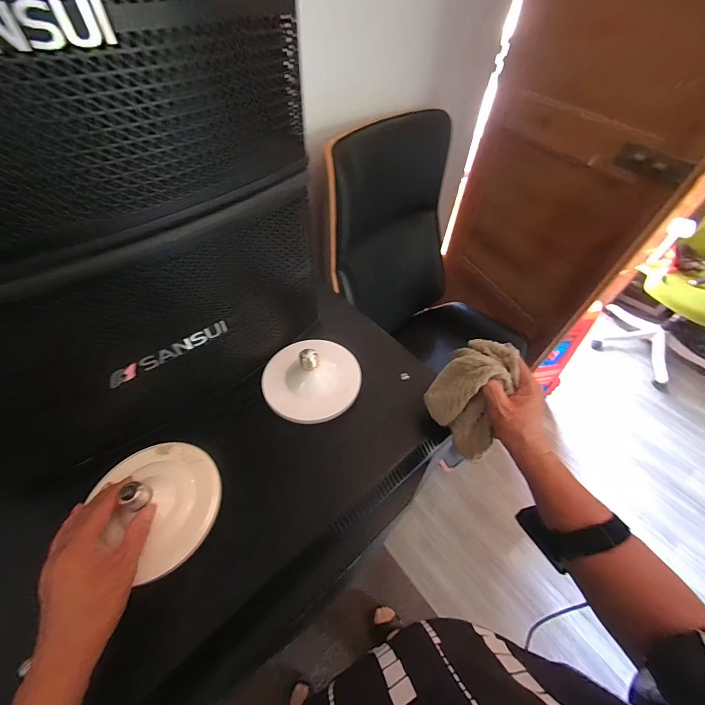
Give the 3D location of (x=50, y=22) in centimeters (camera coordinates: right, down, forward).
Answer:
(-16.8, -18.3, 17.4)

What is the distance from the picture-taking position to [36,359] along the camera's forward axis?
1.234 ft

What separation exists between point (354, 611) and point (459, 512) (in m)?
0.567

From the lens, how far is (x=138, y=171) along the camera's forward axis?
1.208 ft

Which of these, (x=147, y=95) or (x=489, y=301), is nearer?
(x=147, y=95)

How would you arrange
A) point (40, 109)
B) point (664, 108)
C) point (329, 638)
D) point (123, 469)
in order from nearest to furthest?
point (40, 109), point (123, 469), point (664, 108), point (329, 638)

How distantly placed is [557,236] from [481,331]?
0.377m

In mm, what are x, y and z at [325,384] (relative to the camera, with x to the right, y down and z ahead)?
(-40, 48, 466)

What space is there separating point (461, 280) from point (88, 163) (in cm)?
128.7

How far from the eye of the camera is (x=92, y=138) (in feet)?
1.077

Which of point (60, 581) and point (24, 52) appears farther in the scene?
point (60, 581)

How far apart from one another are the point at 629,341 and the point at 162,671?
2642 mm

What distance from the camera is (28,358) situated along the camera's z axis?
1.214 ft

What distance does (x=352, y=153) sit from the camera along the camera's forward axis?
2.974ft

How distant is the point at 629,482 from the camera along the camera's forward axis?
1.436 m

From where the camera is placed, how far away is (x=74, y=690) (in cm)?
23.5

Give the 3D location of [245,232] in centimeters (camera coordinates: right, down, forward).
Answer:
(-16.0, -18.0, 46.8)

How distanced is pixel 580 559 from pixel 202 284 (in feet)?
1.932

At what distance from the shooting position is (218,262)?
47.8 cm

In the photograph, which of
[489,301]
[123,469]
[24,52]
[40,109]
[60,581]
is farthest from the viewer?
[489,301]

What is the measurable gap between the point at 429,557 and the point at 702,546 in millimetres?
1200

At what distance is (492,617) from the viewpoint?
1.103m

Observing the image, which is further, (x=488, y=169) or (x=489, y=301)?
(x=489, y=301)
